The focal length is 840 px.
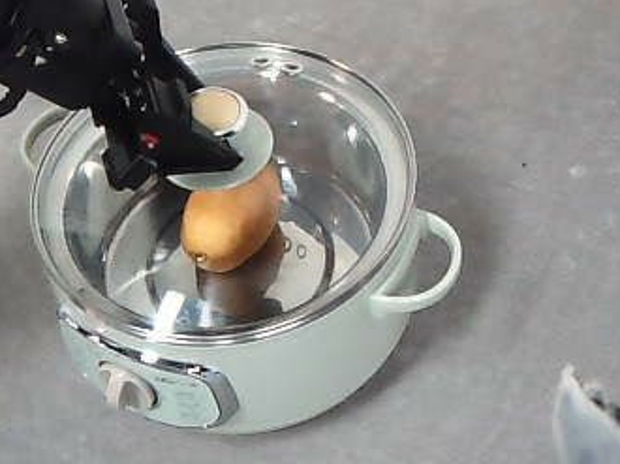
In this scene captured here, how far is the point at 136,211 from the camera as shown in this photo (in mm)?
613

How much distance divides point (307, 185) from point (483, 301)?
0.505 feet

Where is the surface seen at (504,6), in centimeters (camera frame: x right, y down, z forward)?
(18.3, -21.3, 80.9)

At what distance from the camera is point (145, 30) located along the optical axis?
0.447 metres

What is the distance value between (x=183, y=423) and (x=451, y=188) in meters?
0.298

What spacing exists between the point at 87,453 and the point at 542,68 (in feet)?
1.635

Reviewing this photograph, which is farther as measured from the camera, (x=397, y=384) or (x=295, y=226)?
(x=295, y=226)

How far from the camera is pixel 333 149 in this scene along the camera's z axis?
1.927 feet

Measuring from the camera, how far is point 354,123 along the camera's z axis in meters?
0.558

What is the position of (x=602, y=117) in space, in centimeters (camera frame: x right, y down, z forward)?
(24.4, -9.6, 71.8)

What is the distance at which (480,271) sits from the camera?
2.083 ft

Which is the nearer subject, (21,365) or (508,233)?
(21,365)

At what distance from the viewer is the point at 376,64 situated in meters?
0.774

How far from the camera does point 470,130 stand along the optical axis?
71.9 centimetres

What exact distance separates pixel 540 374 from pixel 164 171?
0.292m

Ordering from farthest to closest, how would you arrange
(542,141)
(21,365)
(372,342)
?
(542,141) > (21,365) > (372,342)

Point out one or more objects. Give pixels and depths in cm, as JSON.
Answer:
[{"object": "pot", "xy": [286, 361], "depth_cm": 48.0}, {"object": "brown-orange potato", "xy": [232, 220], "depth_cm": 54.4}]

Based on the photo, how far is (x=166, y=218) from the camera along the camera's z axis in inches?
24.46
